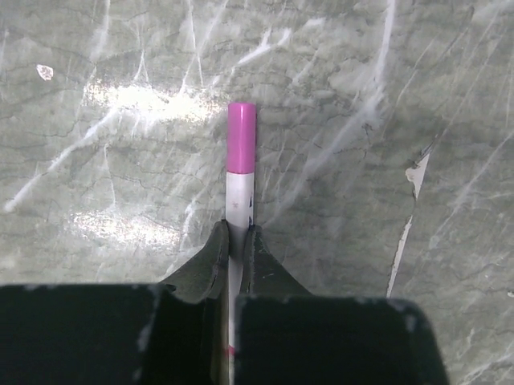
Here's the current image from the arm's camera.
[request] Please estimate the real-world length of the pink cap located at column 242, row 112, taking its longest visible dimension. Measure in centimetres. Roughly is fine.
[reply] Approximately 3 cm.
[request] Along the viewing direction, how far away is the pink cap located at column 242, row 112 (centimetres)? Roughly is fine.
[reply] Approximately 13 cm.
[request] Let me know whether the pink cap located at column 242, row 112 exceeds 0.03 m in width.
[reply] No.
